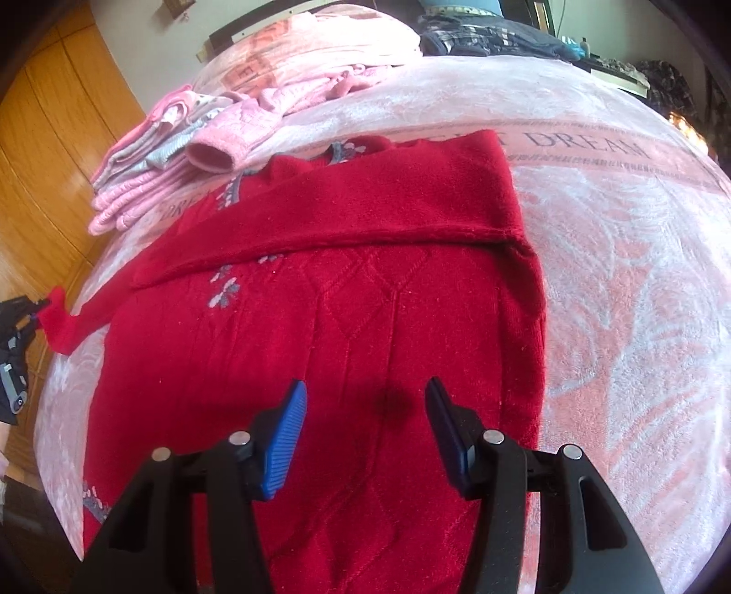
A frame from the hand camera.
### How far does the camera sit from the spot at (x=474, y=491), in centimeters? Digits only.
6.3

### how far away is the spot at (x=225, y=444) from the camera in this shot
Give it in centimeters. Digits only.
7.2

### Which of the spot at (x=268, y=532) and the spot at (x=207, y=134) is at the greater distance from the camera?
spot at (x=207, y=134)

